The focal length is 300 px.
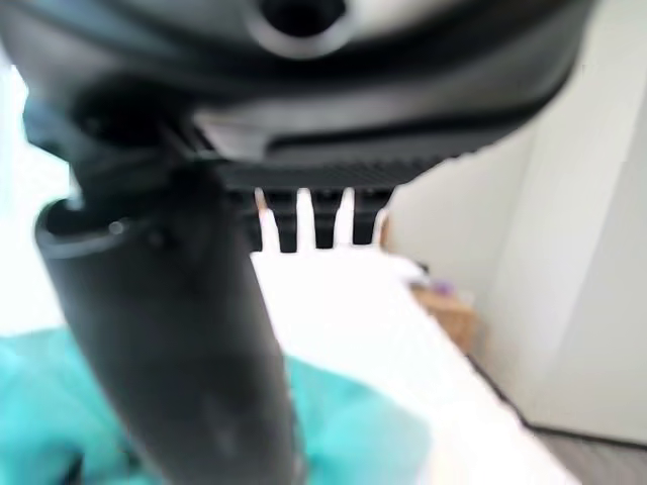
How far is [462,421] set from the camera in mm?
309

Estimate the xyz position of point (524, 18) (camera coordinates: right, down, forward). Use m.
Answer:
(0.027, -0.031, 0.040)

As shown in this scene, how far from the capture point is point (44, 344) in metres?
0.224

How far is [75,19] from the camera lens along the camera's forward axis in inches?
1.58

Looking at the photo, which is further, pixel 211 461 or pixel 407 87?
pixel 211 461

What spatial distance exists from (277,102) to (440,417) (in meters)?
0.348

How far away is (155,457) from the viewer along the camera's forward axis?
69 millimetres

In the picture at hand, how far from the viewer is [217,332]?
0.062 m

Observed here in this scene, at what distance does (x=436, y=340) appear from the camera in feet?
1.698

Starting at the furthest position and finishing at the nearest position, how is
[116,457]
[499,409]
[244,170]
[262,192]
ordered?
[499,409] > [116,457] > [262,192] > [244,170]

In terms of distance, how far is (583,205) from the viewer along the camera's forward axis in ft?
4.236

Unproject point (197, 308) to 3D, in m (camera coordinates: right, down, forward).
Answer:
(-0.024, 0.011, 0.059)

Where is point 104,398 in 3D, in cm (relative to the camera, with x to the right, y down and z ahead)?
(-4.6, 3.1, 6.4)

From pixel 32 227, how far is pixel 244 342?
4.4 cm

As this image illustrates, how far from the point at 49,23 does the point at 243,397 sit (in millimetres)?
72

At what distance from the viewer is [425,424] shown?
29.1cm

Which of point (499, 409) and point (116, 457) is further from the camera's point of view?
point (499, 409)

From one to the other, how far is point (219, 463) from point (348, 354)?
0.360 metres

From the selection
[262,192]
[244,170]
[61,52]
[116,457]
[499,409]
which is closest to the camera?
[61,52]

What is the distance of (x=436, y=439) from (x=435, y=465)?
33 millimetres

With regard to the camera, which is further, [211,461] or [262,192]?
[262,192]

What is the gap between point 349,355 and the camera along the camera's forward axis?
0.412m
